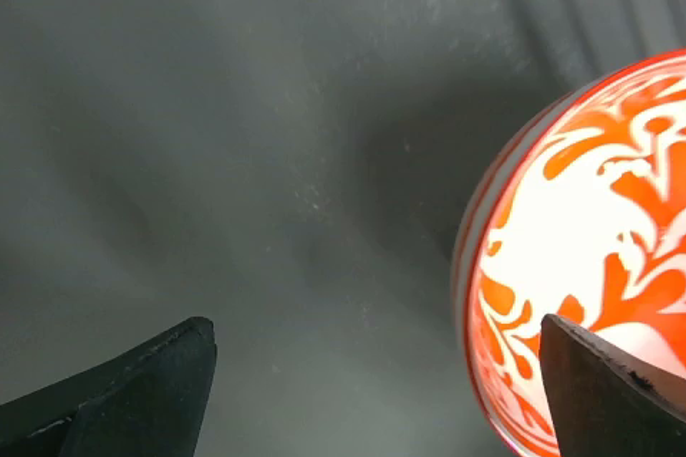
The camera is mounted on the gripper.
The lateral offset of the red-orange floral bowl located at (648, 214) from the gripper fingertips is 8.9cm right.
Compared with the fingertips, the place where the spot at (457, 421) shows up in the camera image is lower.
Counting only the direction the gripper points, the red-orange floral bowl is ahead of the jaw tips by 4.8cm.
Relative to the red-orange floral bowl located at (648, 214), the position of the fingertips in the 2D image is lower.
